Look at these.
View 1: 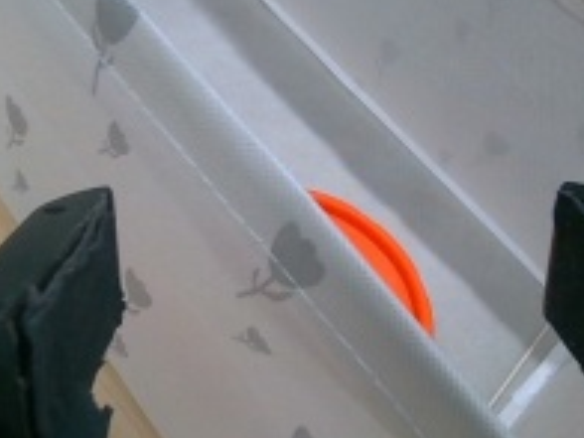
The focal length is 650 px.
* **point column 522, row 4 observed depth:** 38.7 centimeters
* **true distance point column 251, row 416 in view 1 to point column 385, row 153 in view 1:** 27.9 centimeters
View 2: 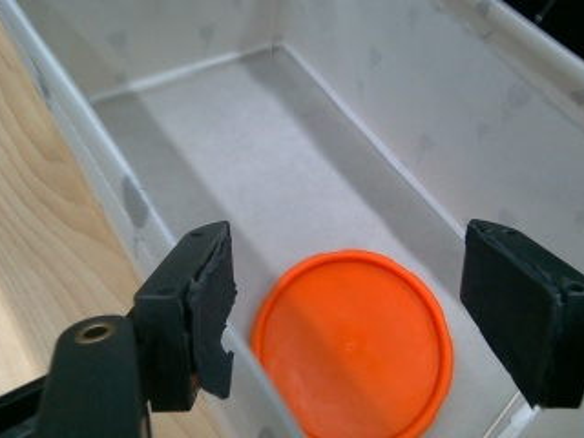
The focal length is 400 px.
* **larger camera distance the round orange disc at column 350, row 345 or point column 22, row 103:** point column 22, row 103
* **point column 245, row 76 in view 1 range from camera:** 47.1 centimeters
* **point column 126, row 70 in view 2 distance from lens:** 40.2 centimeters
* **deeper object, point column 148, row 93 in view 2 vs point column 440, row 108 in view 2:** point column 148, row 93 in view 2
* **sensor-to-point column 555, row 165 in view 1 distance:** 41.9 centimeters
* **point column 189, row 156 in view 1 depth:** 19.3 centimeters
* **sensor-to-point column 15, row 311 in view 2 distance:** 29.8 centimeters
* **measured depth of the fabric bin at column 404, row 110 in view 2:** 38.0 centimeters
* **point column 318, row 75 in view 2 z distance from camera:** 46.1 centimeters
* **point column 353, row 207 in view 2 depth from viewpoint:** 38.3 centimeters
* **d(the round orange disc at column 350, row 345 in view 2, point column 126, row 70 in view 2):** 33.7 centimeters
